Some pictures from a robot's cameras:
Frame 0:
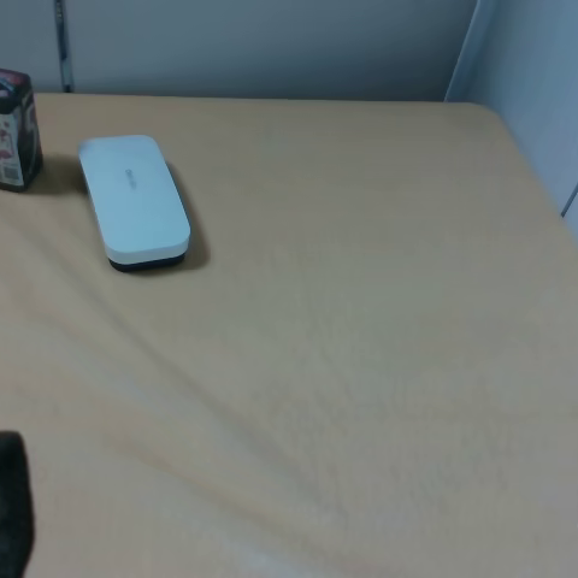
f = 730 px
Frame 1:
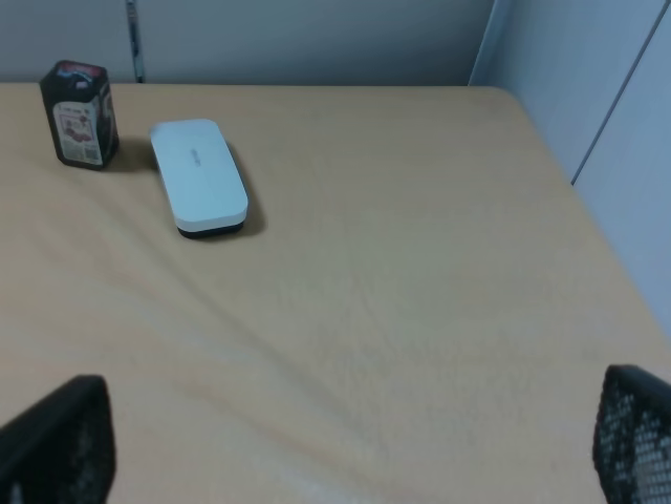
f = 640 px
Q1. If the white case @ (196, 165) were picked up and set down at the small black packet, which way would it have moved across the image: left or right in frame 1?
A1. left

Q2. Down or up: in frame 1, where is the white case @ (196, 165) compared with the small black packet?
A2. down

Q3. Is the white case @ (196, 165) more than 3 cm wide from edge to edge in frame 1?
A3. yep

